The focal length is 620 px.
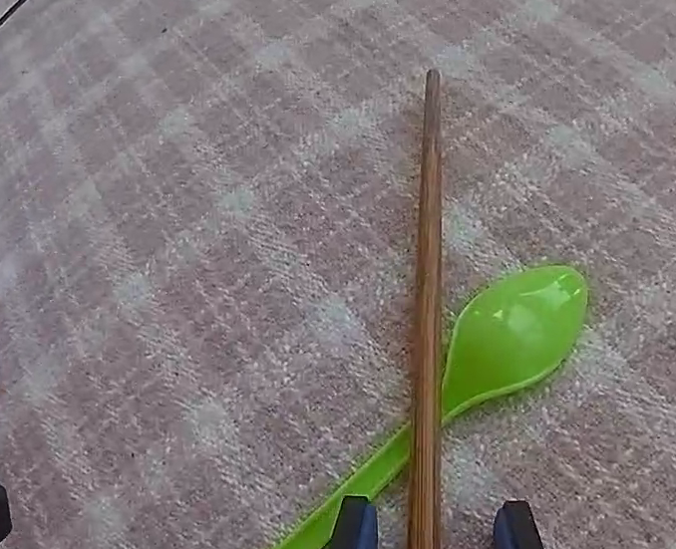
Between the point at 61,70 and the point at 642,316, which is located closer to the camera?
the point at 642,316

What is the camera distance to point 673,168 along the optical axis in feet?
0.482

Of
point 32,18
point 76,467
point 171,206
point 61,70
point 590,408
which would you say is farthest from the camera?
point 32,18

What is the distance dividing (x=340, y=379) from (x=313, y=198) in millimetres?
53

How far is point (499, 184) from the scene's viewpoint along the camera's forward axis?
0.515 feet

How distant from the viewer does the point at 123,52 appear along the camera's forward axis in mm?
232

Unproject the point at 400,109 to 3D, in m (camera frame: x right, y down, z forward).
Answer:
(0.017, -0.049, 0.178)

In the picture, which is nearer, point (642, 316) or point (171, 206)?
point (642, 316)

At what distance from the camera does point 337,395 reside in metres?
0.141

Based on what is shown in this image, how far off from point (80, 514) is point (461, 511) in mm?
100

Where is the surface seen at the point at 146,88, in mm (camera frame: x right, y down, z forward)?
(-73, -70, 215)

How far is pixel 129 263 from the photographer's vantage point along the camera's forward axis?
0.581ft

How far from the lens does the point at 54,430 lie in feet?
0.519

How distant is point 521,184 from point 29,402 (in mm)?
154

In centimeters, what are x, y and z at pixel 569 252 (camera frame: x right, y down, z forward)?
(5.6, -0.6, 14.3)

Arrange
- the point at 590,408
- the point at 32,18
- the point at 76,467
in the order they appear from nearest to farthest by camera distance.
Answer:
the point at 590,408 → the point at 76,467 → the point at 32,18

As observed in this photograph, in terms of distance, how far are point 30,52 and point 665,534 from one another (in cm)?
31.5

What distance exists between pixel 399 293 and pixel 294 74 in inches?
3.56

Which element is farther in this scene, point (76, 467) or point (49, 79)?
point (49, 79)

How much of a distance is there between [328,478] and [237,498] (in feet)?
0.075

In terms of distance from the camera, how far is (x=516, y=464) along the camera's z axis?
0.123 metres

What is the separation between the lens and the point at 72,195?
0.653 feet

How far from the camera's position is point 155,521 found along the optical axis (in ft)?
0.454
